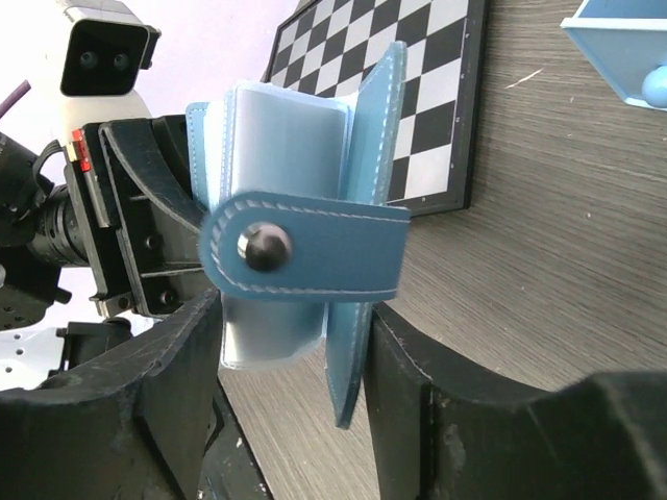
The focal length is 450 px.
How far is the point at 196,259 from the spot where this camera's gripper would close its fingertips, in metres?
0.085

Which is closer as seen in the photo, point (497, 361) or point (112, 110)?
point (112, 110)

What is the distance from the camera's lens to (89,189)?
214mm

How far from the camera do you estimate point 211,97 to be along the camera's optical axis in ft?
2.252

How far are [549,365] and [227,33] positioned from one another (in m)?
0.630

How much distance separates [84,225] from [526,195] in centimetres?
25.5

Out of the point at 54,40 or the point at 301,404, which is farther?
the point at 301,404

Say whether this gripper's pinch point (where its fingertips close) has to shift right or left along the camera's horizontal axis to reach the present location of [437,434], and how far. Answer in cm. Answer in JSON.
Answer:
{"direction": "right", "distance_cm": 3.0}

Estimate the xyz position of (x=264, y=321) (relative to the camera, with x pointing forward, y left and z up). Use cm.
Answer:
(13.1, 2.1, -2.1)

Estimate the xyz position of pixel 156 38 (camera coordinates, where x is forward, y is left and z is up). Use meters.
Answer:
(0.228, 0.093, 0.111)

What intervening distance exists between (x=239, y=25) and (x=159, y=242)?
55.8 cm

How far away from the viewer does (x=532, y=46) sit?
0.319 meters

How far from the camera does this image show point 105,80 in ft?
0.716

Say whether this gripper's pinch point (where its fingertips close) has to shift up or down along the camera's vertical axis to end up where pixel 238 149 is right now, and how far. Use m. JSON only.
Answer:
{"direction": "up", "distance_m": 0.044}

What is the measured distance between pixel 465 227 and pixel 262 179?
0.728ft

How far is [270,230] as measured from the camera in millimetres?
85

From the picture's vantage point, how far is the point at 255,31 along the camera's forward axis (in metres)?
0.683

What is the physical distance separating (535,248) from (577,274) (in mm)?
29

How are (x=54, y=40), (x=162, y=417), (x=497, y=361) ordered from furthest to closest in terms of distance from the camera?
1. (x=497, y=361)
2. (x=54, y=40)
3. (x=162, y=417)

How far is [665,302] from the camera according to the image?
0.723 feet

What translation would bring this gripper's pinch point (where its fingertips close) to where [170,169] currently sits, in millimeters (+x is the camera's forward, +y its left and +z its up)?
(74, 68, 58)

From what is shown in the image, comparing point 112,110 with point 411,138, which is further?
point 411,138

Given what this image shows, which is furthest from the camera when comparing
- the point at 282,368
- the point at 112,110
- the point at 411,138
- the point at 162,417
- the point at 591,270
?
the point at 282,368

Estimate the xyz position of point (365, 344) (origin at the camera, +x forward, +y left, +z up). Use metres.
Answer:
(0.113, -0.008, -0.023)

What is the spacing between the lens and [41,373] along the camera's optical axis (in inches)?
15.81

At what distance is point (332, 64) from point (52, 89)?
315mm

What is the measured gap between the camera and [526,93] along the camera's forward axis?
0.311 meters
